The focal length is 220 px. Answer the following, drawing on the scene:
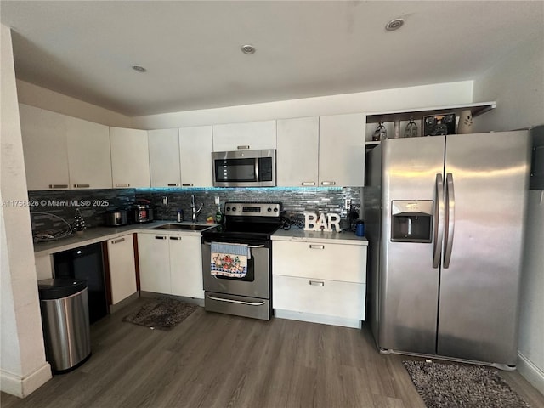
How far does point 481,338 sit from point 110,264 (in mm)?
3452

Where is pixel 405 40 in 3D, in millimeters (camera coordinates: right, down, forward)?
(959, -1172, 1586)

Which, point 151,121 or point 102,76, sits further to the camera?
point 151,121

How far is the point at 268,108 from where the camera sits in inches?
112

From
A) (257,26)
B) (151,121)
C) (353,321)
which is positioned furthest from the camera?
(151,121)

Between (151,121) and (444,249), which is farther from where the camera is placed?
(151,121)

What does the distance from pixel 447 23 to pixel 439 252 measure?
1543 mm

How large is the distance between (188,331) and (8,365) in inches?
47.7

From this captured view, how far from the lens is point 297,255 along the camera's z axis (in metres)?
2.25

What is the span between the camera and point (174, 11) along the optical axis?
1.29 metres

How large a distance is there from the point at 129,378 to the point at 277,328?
4.16 ft

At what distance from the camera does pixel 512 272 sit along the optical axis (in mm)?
1617

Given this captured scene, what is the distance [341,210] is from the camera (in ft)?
8.65

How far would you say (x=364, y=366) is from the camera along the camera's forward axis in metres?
1.76

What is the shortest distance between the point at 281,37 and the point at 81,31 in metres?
1.32

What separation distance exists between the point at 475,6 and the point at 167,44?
6.42ft

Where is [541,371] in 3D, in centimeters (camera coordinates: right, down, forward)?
(186, 116, 153)

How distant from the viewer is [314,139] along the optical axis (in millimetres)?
2389

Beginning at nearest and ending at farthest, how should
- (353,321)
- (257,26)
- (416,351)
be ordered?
(257,26) < (416,351) < (353,321)

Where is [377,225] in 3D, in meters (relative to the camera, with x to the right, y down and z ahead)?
(0.90, 0.18, 1.88)

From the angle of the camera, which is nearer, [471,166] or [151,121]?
[471,166]

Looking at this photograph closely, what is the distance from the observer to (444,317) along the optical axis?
174 centimetres

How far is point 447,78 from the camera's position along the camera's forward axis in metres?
2.22
